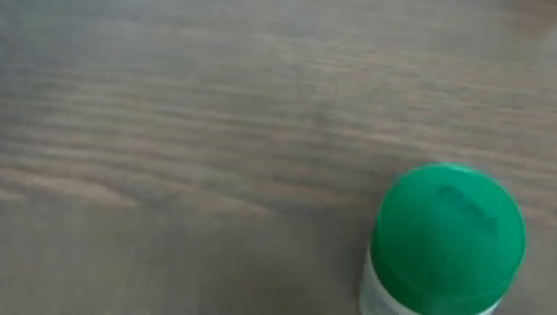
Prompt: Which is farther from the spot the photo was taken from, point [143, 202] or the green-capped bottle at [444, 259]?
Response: Point [143, 202]

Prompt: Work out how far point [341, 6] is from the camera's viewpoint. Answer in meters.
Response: 0.464 meters

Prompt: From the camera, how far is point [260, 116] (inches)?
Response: 16.0 inches

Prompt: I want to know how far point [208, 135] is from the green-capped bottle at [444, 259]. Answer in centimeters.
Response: 18.8 centimeters

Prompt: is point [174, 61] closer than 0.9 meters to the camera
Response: Yep

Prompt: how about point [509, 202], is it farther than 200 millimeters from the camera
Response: Yep

